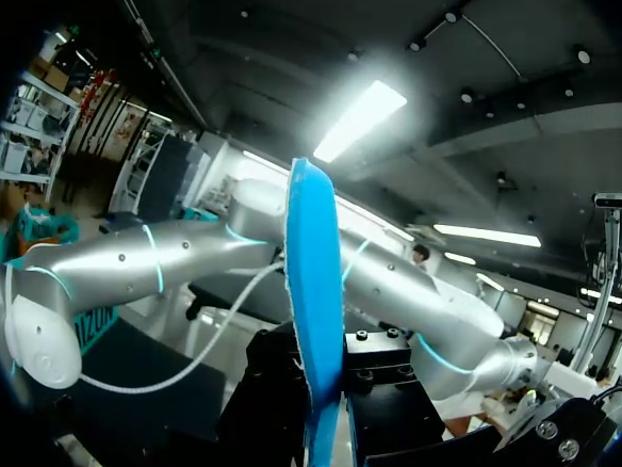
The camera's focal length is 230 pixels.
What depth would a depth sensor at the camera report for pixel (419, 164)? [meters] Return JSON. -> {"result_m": 3.12}
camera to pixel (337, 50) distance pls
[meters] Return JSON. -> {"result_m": 2.03}
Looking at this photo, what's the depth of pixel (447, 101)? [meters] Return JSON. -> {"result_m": 1.90}
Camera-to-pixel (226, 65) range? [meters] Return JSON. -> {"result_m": 2.93}
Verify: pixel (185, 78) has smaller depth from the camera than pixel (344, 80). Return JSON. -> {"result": false}
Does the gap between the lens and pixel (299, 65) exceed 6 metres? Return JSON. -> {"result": false}
